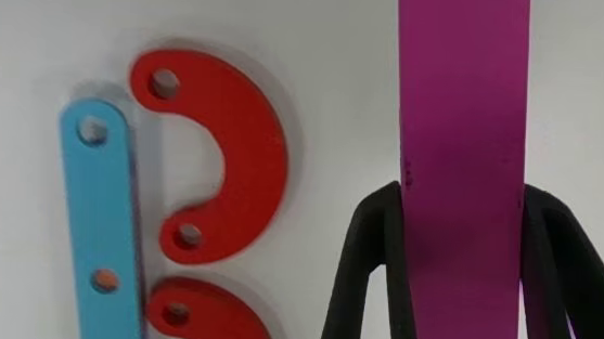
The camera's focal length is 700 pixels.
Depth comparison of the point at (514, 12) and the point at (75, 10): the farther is the point at (75, 10).
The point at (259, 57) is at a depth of 0.231 meters.
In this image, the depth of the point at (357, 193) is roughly 0.239 meters.
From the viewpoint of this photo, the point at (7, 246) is 0.256 meters away.
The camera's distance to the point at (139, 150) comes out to 0.242 meters.
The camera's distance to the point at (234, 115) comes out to 0.228 meters.
